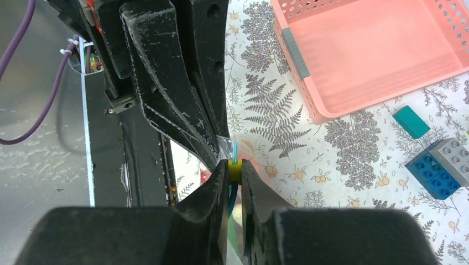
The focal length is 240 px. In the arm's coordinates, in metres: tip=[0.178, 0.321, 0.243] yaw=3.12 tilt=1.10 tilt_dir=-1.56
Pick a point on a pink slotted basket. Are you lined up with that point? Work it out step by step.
Pink slotted basket: pixel (370, 49)
Going straight down, the gripper lands at: (247, 179)
Gap right in the picture ≈ 0.217 m
Gap up in the picture ≈ 0.220 m
Picture right, in the arm's axes = (cos(yaw), sin(yaw)) = (cos(3.12), sin(3.12)) = (-1.000, 0.022)
Picture up, in the arm's axes = (-sin(yaw), cos(yaw)) = (-0.022, -1.000)
Move = gap right × picture right + gap up × picture up = 0.217 × (-1.000, 0.022) + 0.220 × (-0.022, -1.000) = (-0.222, -0.215) m
Goal = tip + move = (0.178, 0.321) + (-0.222, -0.215) = (-0.044, 0.106) m
Length of the move = √((-0.222)² + (-0.215)²) = 0.309 m
Lined up (within 0.02 m)? 0.309 ≥ 0.02, so no
